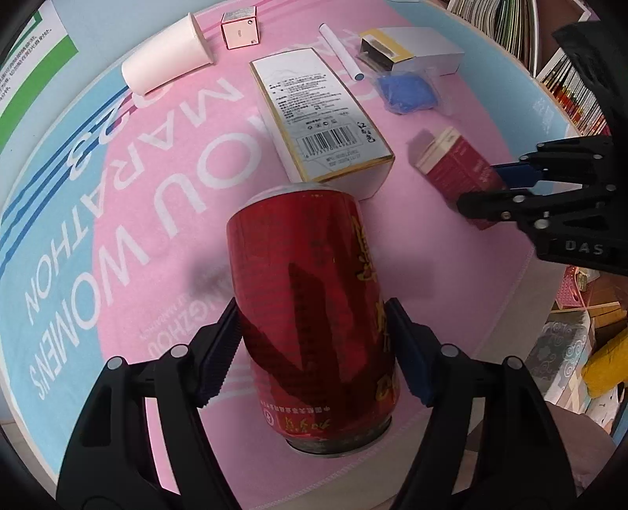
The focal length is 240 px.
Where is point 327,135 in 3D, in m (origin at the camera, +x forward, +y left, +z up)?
(0.112, -0.006, 0.055)

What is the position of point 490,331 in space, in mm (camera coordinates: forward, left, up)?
(140, -132, -65)

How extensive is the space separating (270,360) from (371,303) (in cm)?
4.2

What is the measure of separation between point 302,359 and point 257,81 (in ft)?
0.492

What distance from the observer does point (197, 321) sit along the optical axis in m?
0.135

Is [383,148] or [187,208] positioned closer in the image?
[383,148]

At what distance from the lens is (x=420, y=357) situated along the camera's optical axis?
0.070 metres

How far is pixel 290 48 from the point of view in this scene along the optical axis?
199 mm

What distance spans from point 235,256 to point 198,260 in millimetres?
69

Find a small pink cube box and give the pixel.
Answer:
(239, 28)

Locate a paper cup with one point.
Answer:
(165,66)

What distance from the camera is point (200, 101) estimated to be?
0.177 meters

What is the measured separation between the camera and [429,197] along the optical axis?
0.528 feet

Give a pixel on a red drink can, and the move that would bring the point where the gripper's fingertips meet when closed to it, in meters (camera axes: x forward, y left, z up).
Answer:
(314, 314), offset (-0.053, 0.000, 0.012)

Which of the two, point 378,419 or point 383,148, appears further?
point 383,148

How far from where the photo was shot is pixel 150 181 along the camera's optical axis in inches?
6.16

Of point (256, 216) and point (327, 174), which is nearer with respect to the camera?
point (256, 216)

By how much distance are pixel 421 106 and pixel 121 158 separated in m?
0.275

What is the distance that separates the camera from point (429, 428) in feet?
0.143

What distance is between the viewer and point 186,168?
160mm
